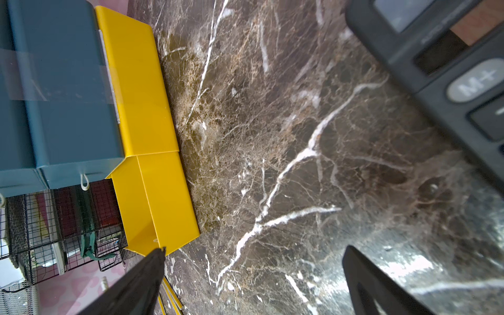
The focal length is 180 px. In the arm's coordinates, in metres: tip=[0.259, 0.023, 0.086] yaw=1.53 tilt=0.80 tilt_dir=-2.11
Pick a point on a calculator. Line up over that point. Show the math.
Calculator: at (436, 42)
Spot straight below the gripper: (311, 213)
Offset right in the image ≈ 0.064 m
Offset up in the image ≈ 0.099 m
Image right, in the arm's axes = (cos(yaw), sin(yaw)) = (cos(1.53), sin(1.53)) = (0.041, 0.999)
Image up, in the arm's axes = (-sin(yaw), cos(yaw)) = (-0.999, 0.041)
Move = offset right × image right + offset up × image up = 0.064 × (0.041, 0.999) + 0.099 × (-0.999, 0.041) = (-0.096, 0.068) m
Goal = tip + move = (0.259, 0.023) + (-0.096, 0.068) = (0.163, 0.091) m
Distance to move = √((-0.096)² + 0.068²) = 0.118 m
Lined up before the move (within 0.02 m)? 0.118 ≥ 0.02, so no
